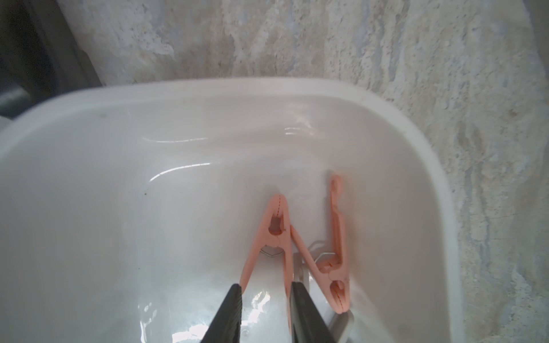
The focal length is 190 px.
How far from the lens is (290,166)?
12.5 cm

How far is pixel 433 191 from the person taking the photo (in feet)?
0.225

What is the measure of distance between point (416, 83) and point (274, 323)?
0.599 ft

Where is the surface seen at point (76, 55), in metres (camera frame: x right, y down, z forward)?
(-0.112, -0.070, 0.113)

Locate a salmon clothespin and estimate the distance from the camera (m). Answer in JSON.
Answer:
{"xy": [276, 232], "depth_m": 0.118}

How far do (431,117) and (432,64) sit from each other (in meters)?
0.035

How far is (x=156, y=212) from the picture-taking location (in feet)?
0.394

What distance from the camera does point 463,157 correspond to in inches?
5.48

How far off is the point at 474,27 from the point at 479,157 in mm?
88

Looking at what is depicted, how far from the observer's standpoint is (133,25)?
4.85 inches

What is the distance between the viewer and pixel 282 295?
12.6 centimetres

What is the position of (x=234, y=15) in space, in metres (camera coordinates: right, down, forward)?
(-0.021, -0.103, 0.128)

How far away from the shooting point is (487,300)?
141mm

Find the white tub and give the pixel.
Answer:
[208,97]

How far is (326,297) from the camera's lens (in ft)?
0.377

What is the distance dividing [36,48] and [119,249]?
0.104m

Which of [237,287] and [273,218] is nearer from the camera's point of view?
[237,287]

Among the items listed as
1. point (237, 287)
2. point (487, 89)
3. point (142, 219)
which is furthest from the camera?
point (487, 89)
